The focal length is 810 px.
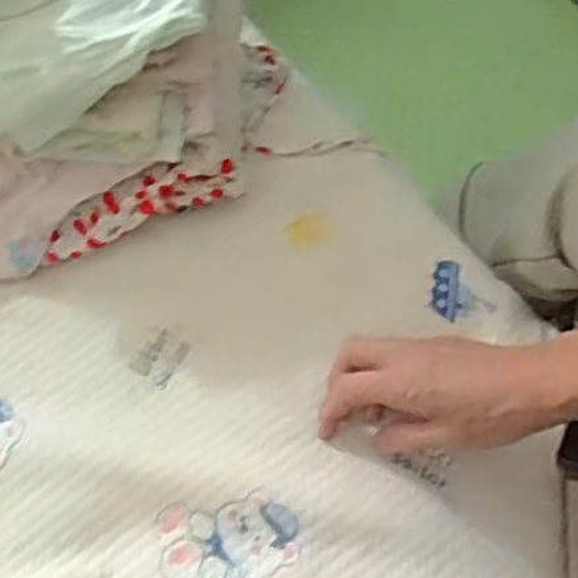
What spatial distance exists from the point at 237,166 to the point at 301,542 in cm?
27.1

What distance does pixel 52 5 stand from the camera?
492 millimetres

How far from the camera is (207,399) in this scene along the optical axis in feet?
1.844

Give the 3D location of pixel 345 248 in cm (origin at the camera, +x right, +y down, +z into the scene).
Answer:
(4.2, -3.1, 61.0)

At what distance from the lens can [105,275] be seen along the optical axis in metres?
0.585

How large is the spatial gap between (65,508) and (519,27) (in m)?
1.074

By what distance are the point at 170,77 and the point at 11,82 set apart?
10.3cm

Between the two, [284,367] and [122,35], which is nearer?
[122,35]

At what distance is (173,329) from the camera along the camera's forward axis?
1.891ft

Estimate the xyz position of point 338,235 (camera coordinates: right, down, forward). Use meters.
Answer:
(0.038, -0.041, 0.620)

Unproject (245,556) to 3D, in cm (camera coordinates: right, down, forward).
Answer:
(-2.8, 16.6, 52.3)

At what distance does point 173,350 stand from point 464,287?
0.226 m

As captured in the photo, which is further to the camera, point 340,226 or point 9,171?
point 340,226

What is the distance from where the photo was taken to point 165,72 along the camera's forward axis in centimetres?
52.2

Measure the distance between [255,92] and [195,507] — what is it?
33.5 cm

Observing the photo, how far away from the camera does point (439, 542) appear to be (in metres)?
0.526

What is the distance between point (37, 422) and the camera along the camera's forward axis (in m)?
0.547

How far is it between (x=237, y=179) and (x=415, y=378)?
0.683 ft

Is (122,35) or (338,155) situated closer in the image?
(122,35)

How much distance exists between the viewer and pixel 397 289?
2.001 ft

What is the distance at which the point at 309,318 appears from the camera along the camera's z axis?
586 millimetres

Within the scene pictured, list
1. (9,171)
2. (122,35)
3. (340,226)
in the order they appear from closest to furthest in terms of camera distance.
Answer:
1. (122,35)
2. (9,171)
3. (340,226)

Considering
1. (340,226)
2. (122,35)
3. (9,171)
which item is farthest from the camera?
(340,226)
